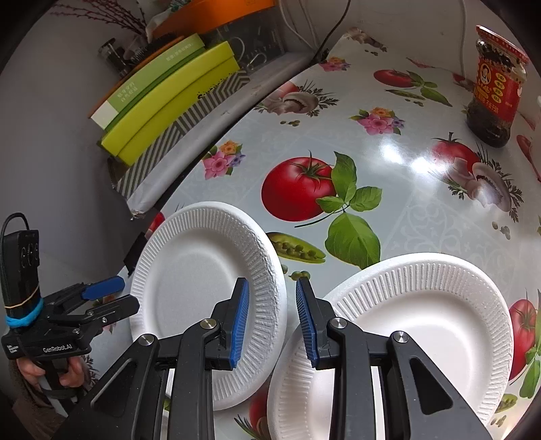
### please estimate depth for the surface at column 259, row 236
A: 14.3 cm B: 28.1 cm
A

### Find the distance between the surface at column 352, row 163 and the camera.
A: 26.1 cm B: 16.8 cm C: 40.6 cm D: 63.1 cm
B

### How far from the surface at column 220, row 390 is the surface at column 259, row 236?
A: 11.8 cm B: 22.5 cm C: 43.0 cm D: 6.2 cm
A

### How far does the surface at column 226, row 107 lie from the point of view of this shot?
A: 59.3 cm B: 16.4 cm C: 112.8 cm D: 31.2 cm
D

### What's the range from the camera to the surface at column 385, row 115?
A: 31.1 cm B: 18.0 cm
B

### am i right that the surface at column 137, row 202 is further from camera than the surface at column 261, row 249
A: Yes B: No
A

